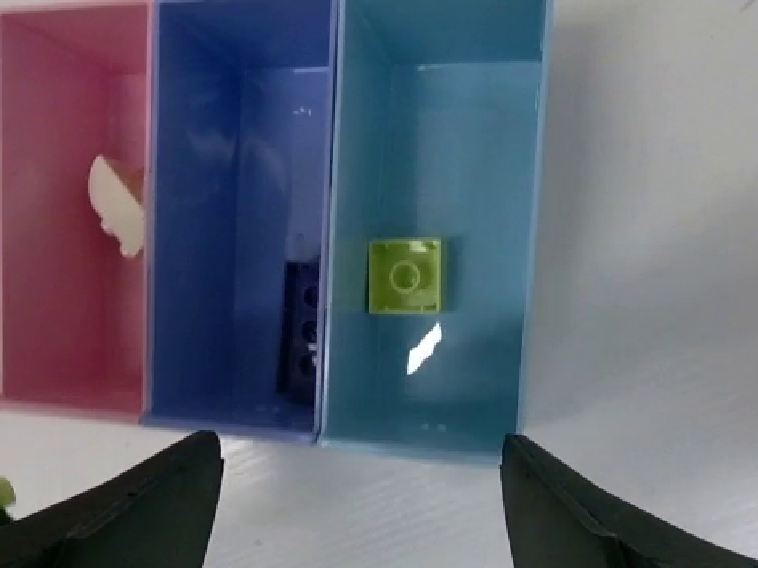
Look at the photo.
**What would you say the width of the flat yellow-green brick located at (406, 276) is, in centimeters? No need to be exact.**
3 cm

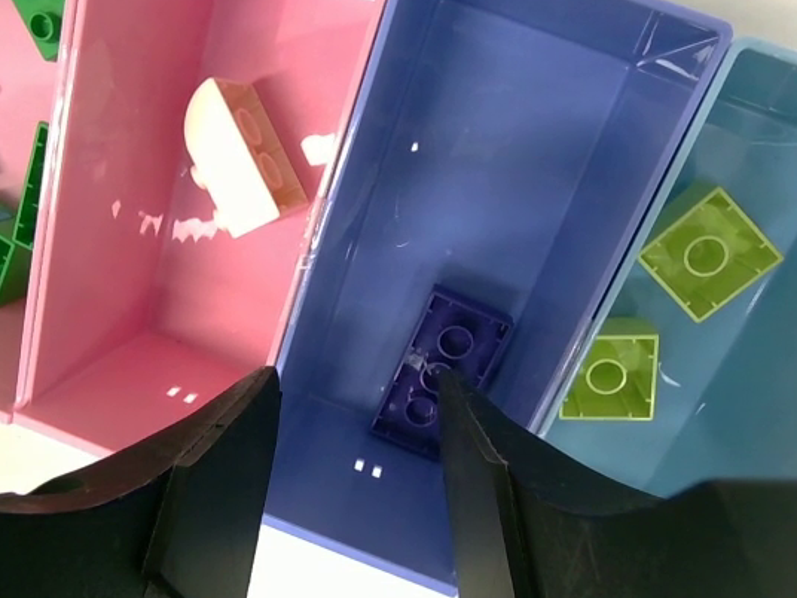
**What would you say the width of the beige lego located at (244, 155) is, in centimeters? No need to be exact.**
3 cm

